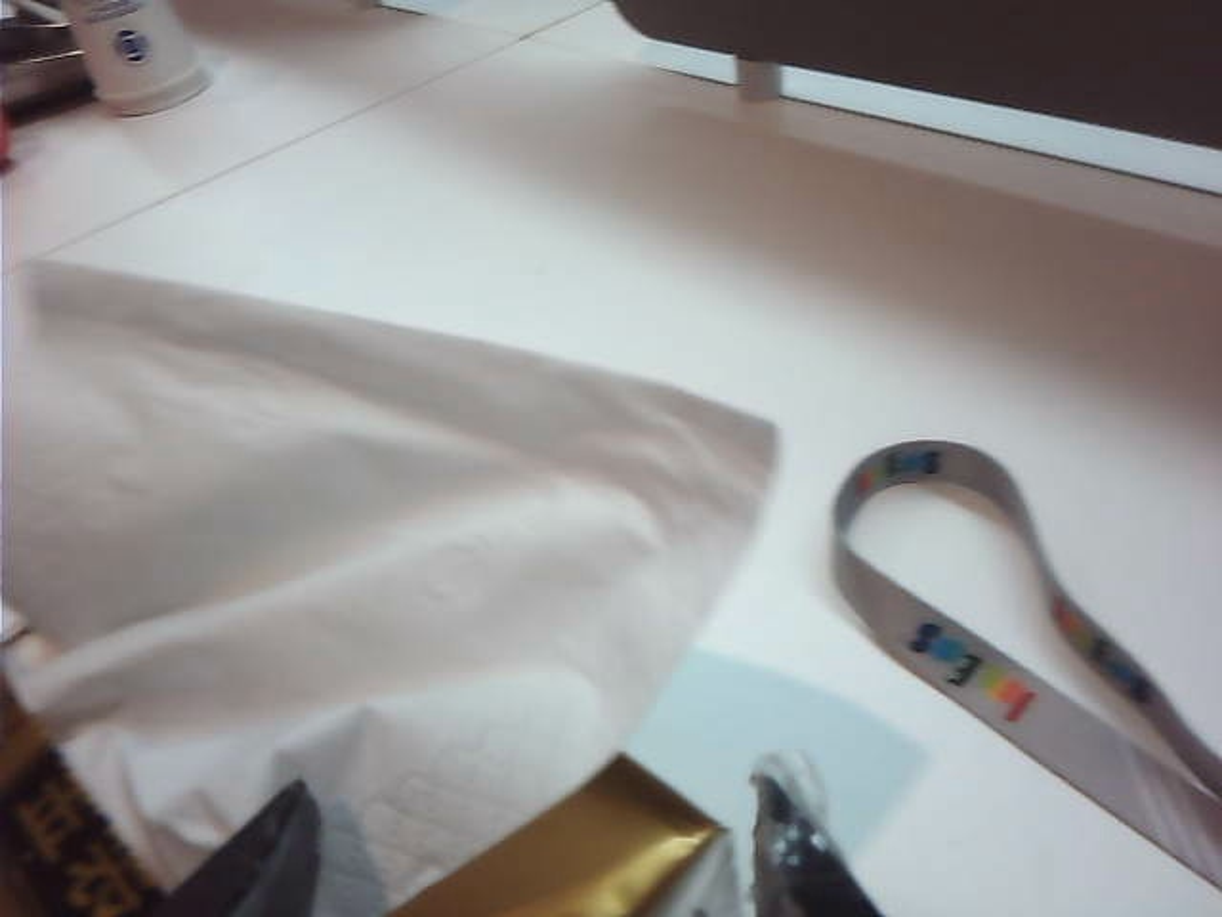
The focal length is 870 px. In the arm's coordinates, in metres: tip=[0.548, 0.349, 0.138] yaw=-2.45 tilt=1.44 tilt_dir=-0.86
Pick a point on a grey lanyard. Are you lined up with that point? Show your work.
Grey lanyard: pixel (1165, 807)
Spot straight below the gripper: below the image
Gap right in the image ≈ 0.103 m
Gap up in the image ≈ 0.040 m
Image right, in the arm's axes = (cos(yaw), sin(yaw)) = (cos(-2.45), sin(-2.45)) = (-0.770, -0.638)
Image up, in the arm's axes = (-sin(yaw), cos(yaw)) = (0.638, -0.770)
Move = gap right × image right + gap up × image up = 0.103 × (-0.770, -0.638) + 0.040 × (0.638, -0.770) = (-0.054, -0.097) m
New position = tip + move = (0.548, 0.349) + (-0.054, -0.097) = (0.494, 0.252) m
Length of the move = √((-0.054)² + (-0.097)²) = 0.111 m
Lined up (within 0.02 m)? 0.111 ≥ 0.02, so no
